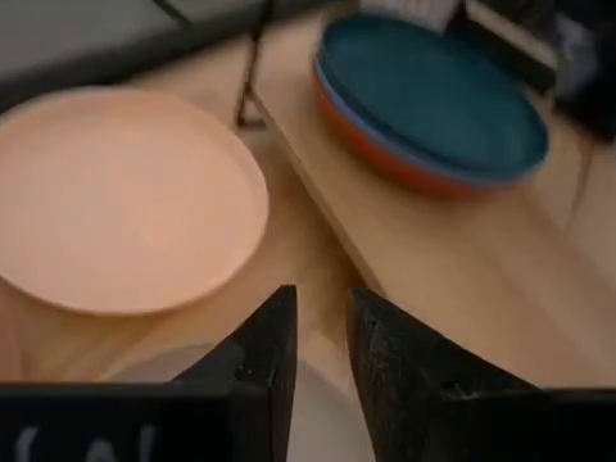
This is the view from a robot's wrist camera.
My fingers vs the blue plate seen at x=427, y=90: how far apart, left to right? right by 113 mm
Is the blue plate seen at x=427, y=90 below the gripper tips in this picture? no
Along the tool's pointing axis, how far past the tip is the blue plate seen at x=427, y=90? 296 mm
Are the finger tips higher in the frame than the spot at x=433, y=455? yes
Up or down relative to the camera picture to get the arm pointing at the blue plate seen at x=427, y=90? up
